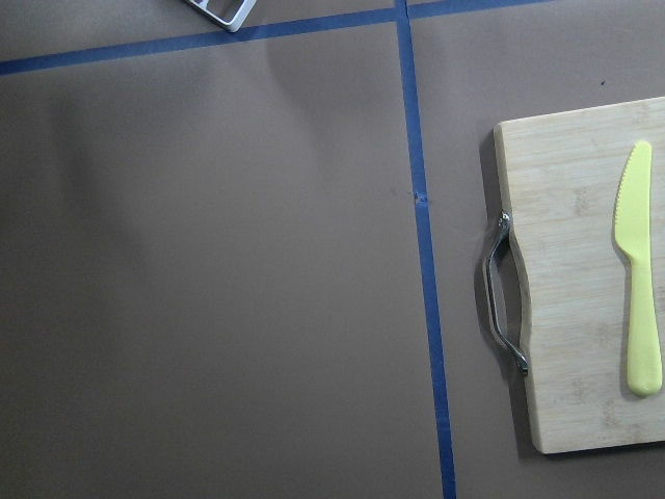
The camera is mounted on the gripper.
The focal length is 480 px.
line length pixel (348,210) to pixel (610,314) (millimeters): 191
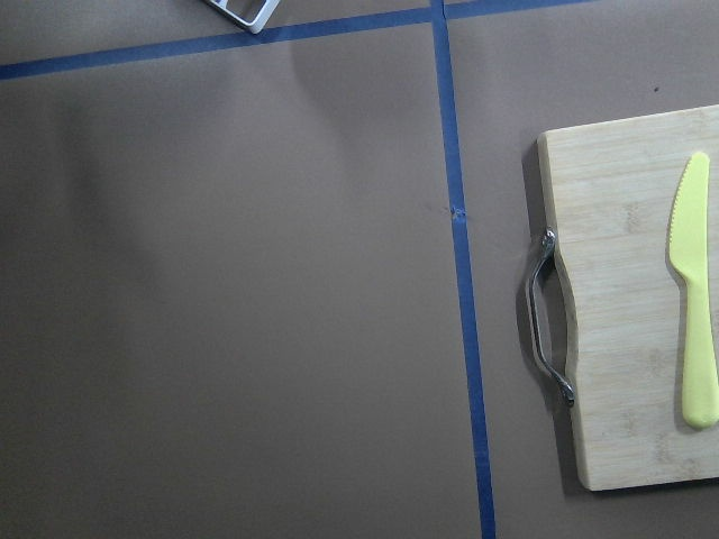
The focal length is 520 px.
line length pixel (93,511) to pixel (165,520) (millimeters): 51
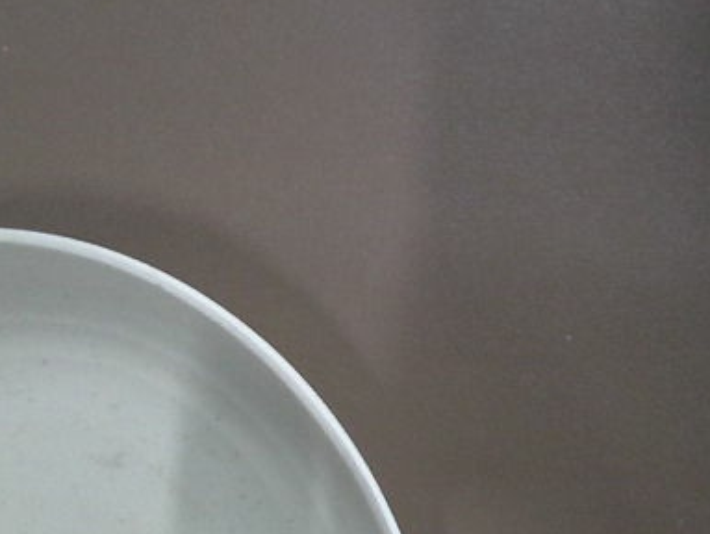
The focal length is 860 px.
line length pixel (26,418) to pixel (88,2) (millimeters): 102
